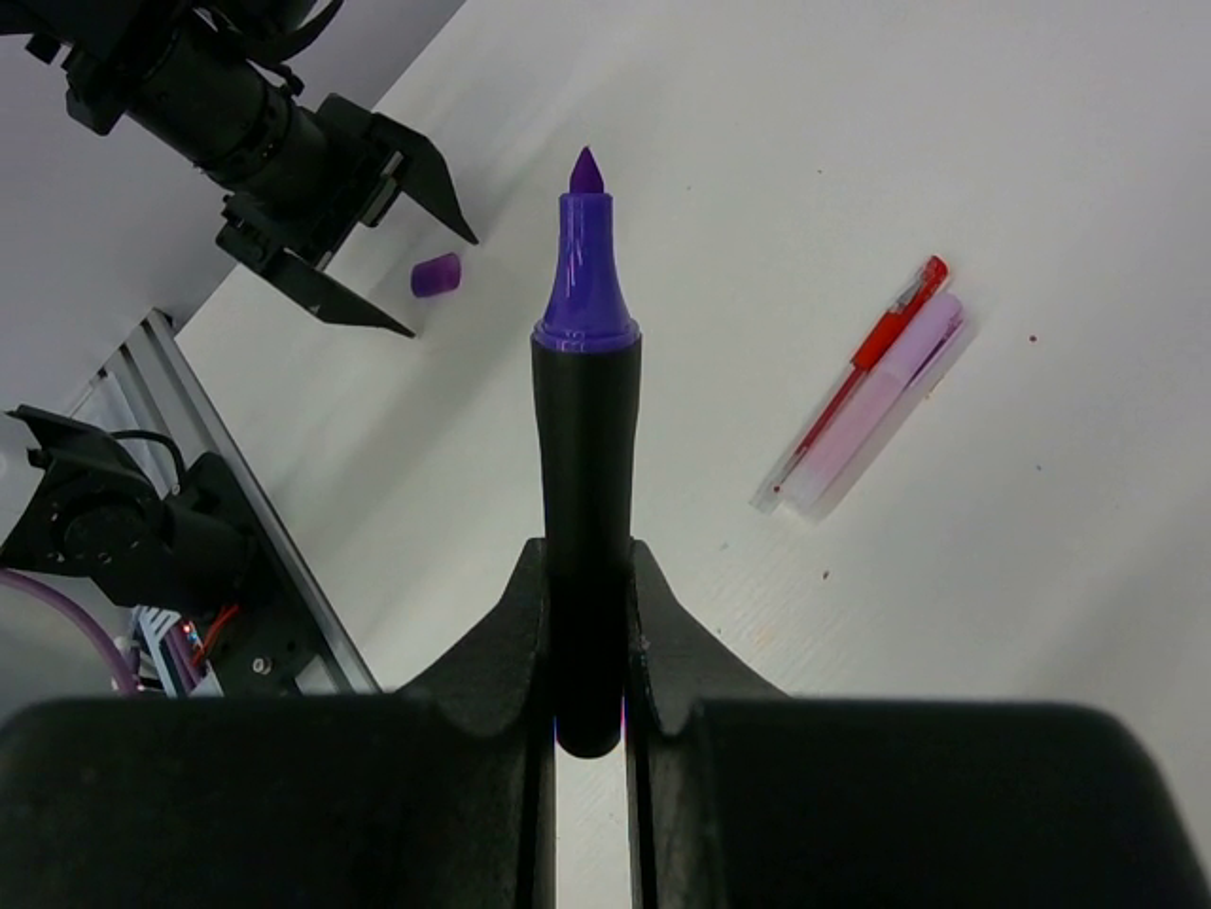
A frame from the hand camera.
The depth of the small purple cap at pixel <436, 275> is 0.491 meters.
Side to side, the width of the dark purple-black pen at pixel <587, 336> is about 0.014 meters.
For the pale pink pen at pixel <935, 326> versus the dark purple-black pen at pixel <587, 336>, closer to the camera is the dark purple-black pen.
